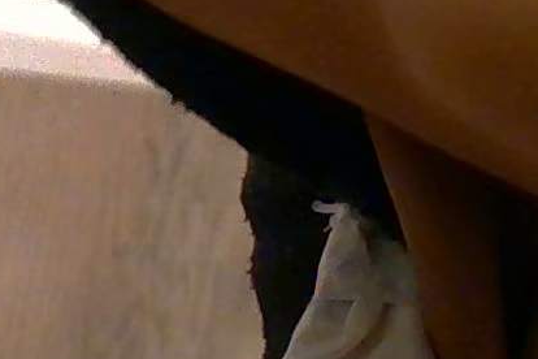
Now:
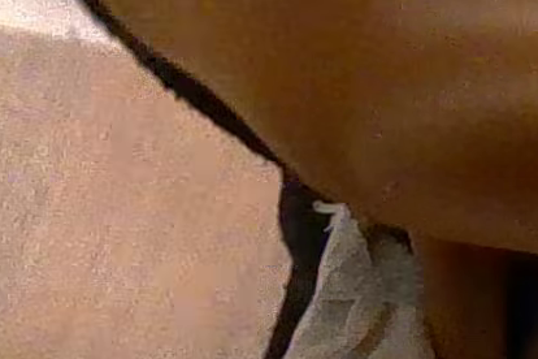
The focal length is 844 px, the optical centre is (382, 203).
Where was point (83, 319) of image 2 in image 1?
out of view
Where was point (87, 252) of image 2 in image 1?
out of view
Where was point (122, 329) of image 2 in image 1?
out of view
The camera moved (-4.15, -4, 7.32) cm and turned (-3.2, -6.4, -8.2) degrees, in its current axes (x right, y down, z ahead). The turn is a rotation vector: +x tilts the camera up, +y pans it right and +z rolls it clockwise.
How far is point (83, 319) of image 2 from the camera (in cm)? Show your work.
Same point in image 1: out of view, so can't triangulate
Estimated depth ~ 32.1 cm
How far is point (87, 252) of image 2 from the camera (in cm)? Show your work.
Same point in image 1: out of view, so can't triangulate
Estimated depth ~ 30.3 cm
